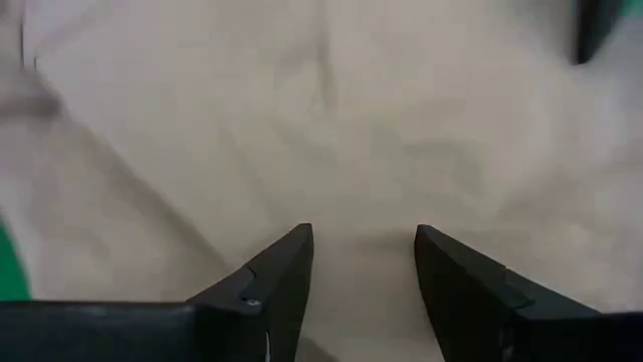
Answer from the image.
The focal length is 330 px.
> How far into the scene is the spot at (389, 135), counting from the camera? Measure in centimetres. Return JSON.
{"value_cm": 12.2}
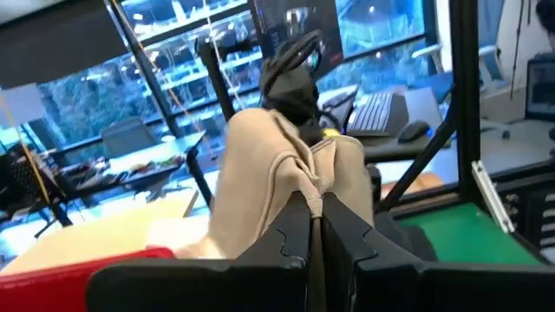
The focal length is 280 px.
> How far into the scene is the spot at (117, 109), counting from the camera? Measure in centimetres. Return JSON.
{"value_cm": 325.3}
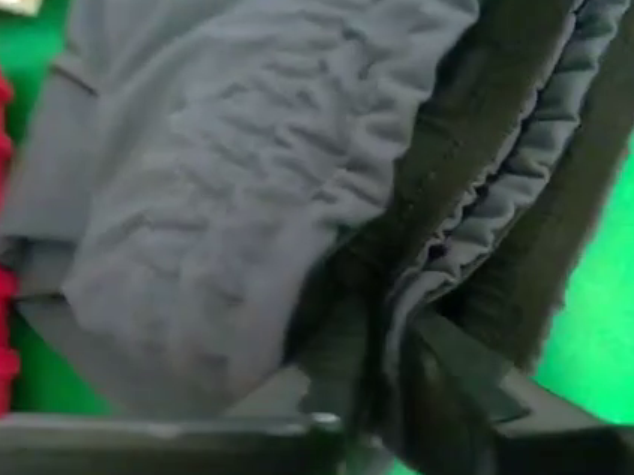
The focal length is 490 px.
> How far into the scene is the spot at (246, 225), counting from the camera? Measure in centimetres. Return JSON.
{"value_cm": 9.9}
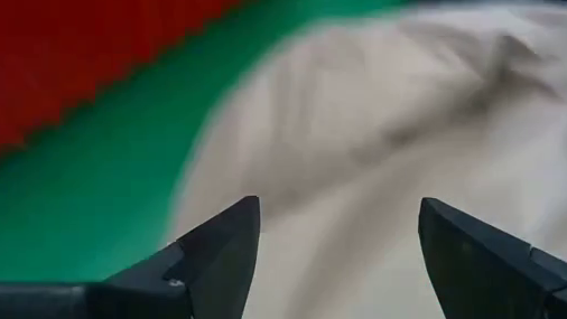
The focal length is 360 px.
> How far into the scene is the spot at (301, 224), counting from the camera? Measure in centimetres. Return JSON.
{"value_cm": 30.0}
